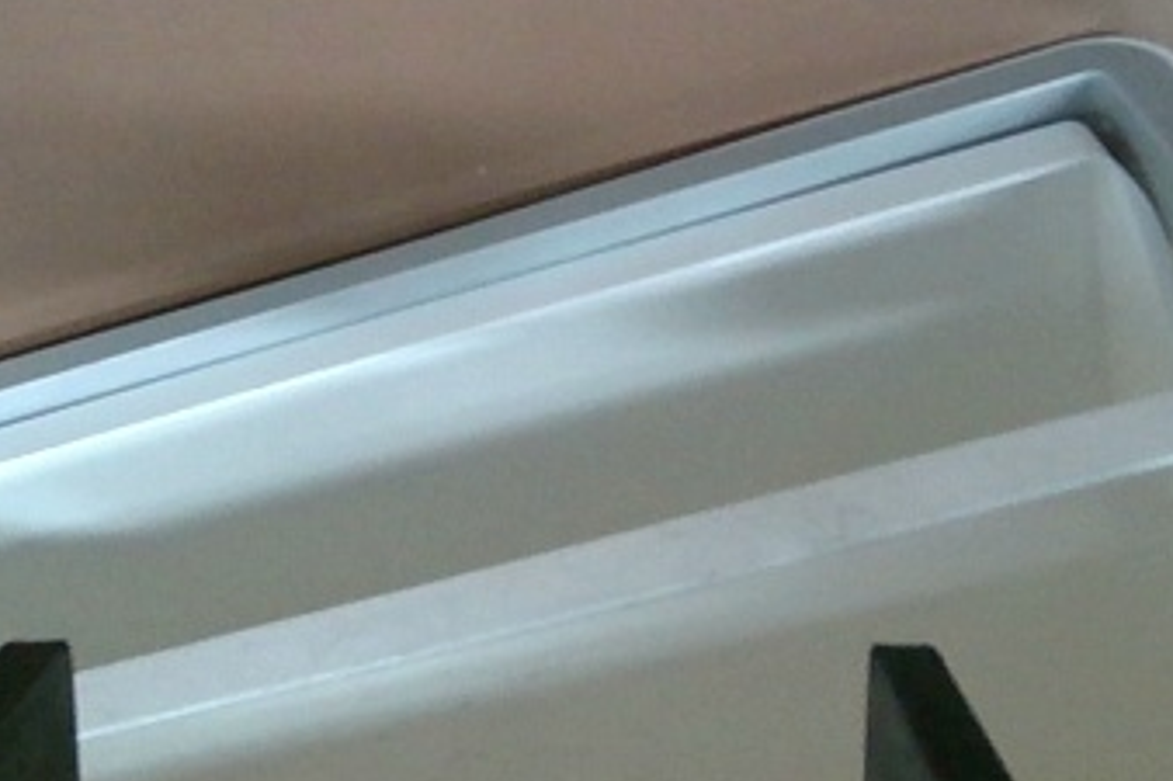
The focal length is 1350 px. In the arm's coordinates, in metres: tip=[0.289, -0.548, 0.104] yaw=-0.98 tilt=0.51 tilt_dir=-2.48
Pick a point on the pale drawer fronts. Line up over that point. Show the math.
Pale drawer fronts: pixel (581, 564)
Where the gripper would land: (473, 227)
Offset right in the picture ≈ 0.016 m
Offset up in the picture ≈ -0.007 m
Picture right, in the arm's axes = (cos(yaw), sin(yaw)) = (cos(-0.98), sin(-0.98)) = (0.557, -0.830)
Picture up, in the arm's axes = (-sin(yaw), cos(yaw)) = (0.830, 0.557)
Move = offset right × picture right + offset up × picture up = 0.016 × (0.557, -0.830) + (-0.007) × (0.830, 0.557) = (0.003, -0.017) m
Target = tip + move = (0.289, -0.548) + (0.003, -0.017) = (0.292, -0.565) m
Distance to move = √(0.003² + (-0.017)²) = 0.017 m
Lined up to begin with (within 0.02 m)? 0.017 < 0.02, so yes
